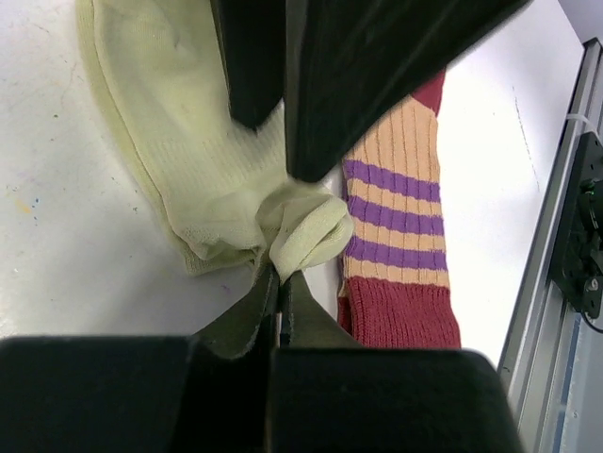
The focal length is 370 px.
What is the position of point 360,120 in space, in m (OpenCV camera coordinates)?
(0.016, -0.029, 0.100)

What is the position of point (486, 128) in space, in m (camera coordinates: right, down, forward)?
(0.150, -0.080, 0.295)

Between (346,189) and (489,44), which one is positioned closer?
(346,189)

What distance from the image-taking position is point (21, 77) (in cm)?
12.8

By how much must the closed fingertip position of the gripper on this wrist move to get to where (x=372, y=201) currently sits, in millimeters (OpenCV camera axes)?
(43, -32, 41)

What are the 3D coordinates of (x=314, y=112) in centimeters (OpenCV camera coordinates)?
(0.4, -3.0, 9.5)

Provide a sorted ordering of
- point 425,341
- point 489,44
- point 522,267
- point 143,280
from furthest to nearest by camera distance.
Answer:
1. point 489,44
2. point 522,267
3. point 425,341
4. point 143,280

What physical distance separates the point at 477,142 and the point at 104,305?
0.897 ft

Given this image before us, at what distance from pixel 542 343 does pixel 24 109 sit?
0.345m

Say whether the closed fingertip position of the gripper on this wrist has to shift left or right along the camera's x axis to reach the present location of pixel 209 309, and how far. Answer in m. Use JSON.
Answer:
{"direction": "left", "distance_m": 0.031}

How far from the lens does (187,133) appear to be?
0.153 meters

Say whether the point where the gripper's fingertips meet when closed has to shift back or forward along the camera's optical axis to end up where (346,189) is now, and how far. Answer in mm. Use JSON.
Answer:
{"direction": "forward", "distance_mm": 50}

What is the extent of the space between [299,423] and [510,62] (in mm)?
404

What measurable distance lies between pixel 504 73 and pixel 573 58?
0.184m

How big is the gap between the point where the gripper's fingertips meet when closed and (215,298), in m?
0.031

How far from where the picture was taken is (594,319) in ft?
1.049

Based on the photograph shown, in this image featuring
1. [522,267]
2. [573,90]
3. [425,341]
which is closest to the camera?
[425,341]

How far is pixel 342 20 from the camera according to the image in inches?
3.14

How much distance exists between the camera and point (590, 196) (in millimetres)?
335

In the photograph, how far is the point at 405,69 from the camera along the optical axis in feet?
0.295

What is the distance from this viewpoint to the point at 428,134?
23.3cm

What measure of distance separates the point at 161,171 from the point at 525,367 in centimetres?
27.4

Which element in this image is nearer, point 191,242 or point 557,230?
point 191,242

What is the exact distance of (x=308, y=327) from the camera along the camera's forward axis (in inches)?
3.29

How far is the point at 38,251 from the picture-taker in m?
0.122

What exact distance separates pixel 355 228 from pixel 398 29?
0.348ft

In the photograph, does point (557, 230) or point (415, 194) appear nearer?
point (415, 194)
